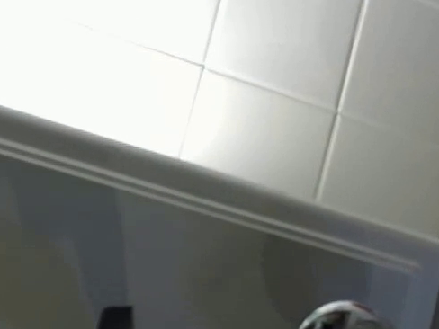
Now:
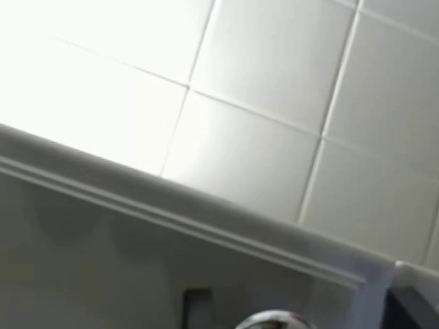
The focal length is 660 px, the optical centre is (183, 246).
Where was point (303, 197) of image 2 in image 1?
[321, 173]
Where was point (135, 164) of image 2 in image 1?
[153, 146]
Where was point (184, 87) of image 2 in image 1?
[199, 66]
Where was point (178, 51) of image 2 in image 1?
[191, 30]
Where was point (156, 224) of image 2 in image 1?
[217, 219]
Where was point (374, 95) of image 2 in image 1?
[389, 68]
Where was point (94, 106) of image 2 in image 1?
[109, 89]
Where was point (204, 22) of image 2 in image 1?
out of view
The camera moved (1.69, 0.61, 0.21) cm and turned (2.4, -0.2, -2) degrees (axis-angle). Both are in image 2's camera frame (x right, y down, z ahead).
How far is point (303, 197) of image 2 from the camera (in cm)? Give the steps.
Match in image 1: (321, 173)
Lens distortion: small
With the camera's turn undone = (321, 173) rotated by (-2.4, 0.2, 2) degrees = (325, 206)
Shift in x = 325 - 303 = 22 px
Pixels from centre = 325 - 183 = 142 px
Depth = (focal length × move right - pixels from centre × move ahead) / shift = (660 × 1.69 - 142 × 0.21) / 22 = (1115.4 - 29.82) / 22 = 1085.58 / 22 = 49.3 cm
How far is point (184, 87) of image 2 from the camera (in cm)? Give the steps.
Match in image 1: (199, 66)
Lens distortion: small
With the camera's turn undone = (199, 66) rotated by (-2.4, 0.2, 2) degrees = (207, 96)
Shift in x = 207 - 184 = 23 px
Pixels from centre = 207 - 183 = 24 px
Depth = (focal length × move right - pixels from centre × move ahead) / shift = (660 × 1.69 - 24 × 0.21) / 23 = (1115.4 - 5.04) / 23 = 1110.36 / 23 = 48.3 cm
